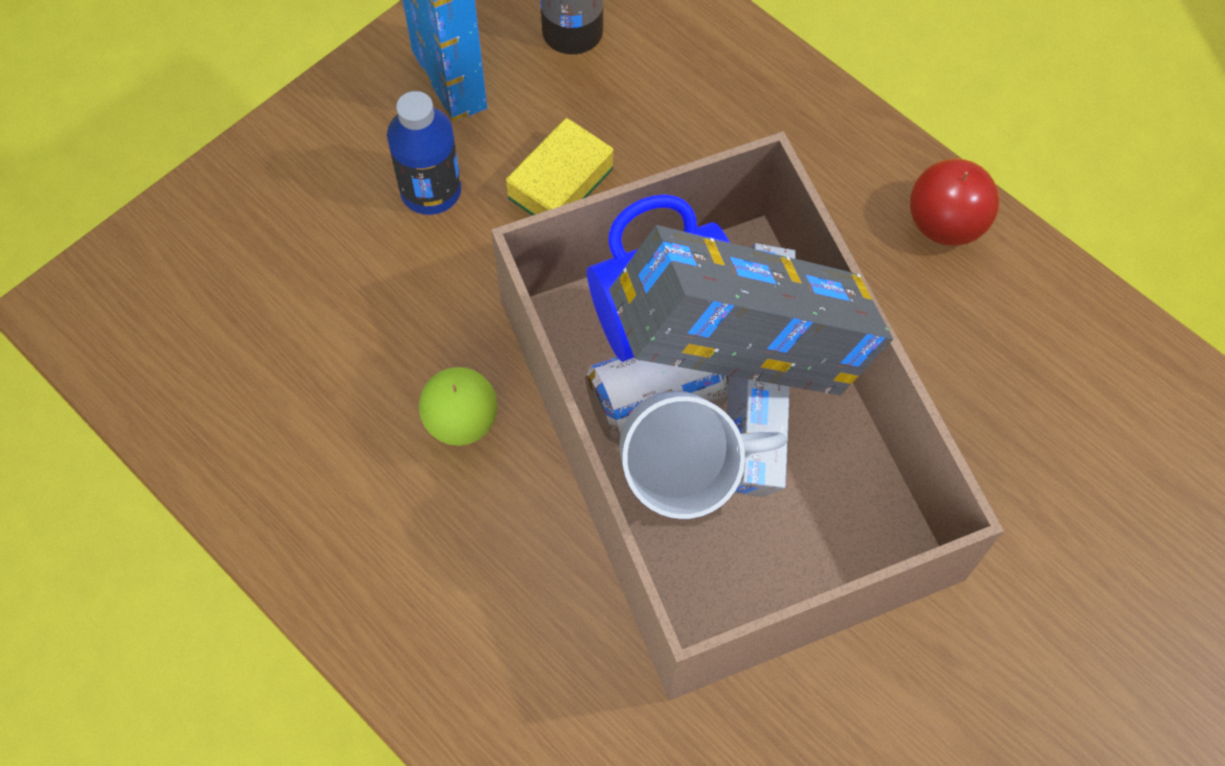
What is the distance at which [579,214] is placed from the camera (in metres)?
1.150

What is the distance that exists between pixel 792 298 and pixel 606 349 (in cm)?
23.9

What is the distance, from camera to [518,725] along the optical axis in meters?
1.080

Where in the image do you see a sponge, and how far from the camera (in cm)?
[560,169], 125.9 cm

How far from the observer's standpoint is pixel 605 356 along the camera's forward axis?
1214 millimetres

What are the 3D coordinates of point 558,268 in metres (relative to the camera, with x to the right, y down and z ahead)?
(-0.047, -0.099, 1.214)

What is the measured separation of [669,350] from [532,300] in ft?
0.886

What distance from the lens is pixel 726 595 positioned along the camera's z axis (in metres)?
1.123

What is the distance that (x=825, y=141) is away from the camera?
131.6 cm

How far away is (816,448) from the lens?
46.39 inches

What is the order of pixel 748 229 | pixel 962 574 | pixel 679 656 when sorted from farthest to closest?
pixel 748 229 > pixel 962 574 > pixel 679 656

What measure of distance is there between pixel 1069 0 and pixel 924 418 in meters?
1.467

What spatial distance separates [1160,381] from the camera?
47.70 inches

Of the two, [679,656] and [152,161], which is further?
[152,161]

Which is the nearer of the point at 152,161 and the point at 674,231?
the point at 674,231

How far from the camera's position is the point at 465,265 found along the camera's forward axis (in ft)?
4.116

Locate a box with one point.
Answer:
(746,313)

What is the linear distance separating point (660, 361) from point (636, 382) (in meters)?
0.127

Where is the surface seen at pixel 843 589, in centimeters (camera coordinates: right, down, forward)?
(16.5, 14.8, 100.5)
